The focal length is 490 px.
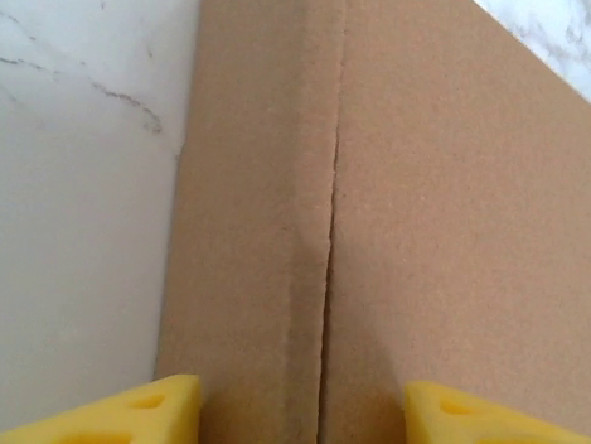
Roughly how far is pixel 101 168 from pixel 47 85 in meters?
0.021

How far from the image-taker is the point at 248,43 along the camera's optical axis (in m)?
0.108

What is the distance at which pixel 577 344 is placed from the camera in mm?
140

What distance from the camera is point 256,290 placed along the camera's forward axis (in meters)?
0.085

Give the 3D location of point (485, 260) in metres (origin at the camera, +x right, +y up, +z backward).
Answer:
(0.045, -0.009, -0.115)

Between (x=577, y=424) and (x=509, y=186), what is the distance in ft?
0.233

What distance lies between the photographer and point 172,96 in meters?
0.128

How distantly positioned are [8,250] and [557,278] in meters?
0.138

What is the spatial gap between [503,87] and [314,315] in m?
0.093

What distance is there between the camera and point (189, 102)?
0.129m

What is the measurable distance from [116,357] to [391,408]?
0.061 m

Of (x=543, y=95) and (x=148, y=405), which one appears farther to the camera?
(x=543, y=95)

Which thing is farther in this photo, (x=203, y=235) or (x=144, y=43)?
(x=144, y=43)

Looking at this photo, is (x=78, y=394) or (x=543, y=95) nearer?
(x=78, y=394)

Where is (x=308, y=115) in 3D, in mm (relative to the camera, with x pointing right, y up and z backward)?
(2, 18, -87)

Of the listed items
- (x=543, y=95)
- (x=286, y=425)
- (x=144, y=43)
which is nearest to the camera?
(x=286, y=425)

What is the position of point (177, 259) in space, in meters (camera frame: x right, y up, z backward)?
(-0.027, -0.009, -0.113)

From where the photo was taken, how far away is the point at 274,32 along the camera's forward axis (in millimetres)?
100

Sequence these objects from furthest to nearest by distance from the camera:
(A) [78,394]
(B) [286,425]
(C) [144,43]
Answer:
(C) [144,43] > (A) [78,394] > (B) [286,425]

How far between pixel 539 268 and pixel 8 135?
0.132 m

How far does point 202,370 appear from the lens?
0.302 ft

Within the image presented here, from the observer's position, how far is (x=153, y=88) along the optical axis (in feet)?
0.410

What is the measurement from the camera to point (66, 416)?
0.073 metres
